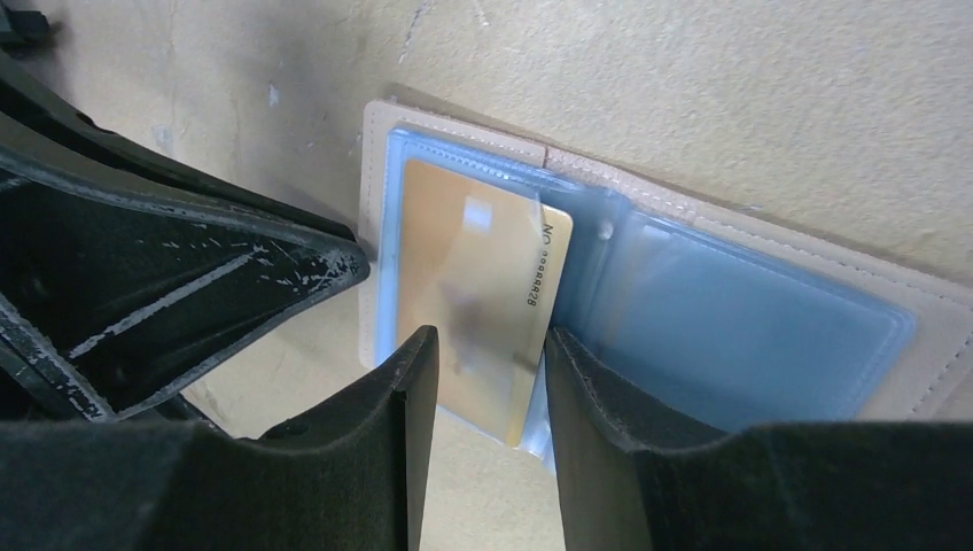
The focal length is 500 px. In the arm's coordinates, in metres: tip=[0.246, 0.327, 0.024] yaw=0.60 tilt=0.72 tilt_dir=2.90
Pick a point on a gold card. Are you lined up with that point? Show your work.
Gold card: at (484, 238)
Going straight down, the gripper lands at: (495, 330)
Error right in the picture ≈ -0.002 m
Error up in the picture ≈ 0.029 m
Picture right, in the arm's axes = (cos(yaw), sin(yaw)) = (cos(0.60), sin(0.60)) = (0.825, 0.565)
Picture up, in the arm's axes = (-sin(yaw), cos(yaw)) = (-0.565, 0.825)
Move = error right * picture right + error up * picture up = -0.002 * (0.825, 0.565) + 0.029 * (-0.565, 0.825) = (-0.018, 0.023) m
Target = tip + move = (0.246, 0.327) + (-0.018, 0.023) = (0.228, 0.350) m
Distance to move = sqrt((-0.018)^2 + 0.023^2) = 0.029 m
Lined up (within 0.02 m)? 0.029 >= 0.02, so no
